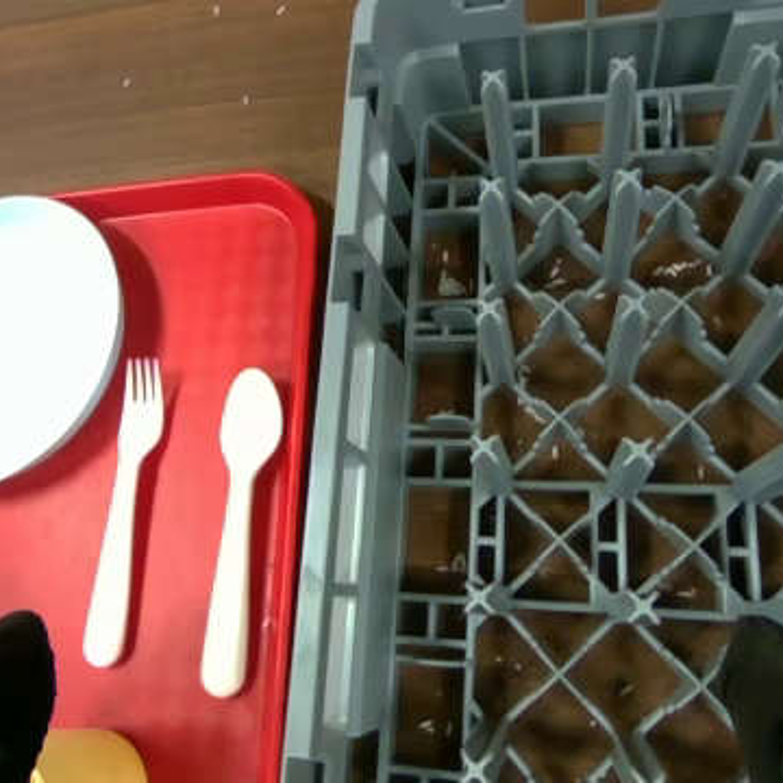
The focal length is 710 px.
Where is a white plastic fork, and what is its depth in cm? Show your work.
Location: (142, 416)
Edges: (102, 667), (150, 360)
Apparent span = √((150 − 102)² + (667 − 360)²) = 311 px
Real span ≈ 16.0 cm
Distance = focal length × real span ÷ apparent span = 710 × 16.0 ÷ 311 = 36.5 cm
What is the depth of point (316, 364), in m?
0.371
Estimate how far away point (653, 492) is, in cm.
30.8
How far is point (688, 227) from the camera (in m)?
0.330
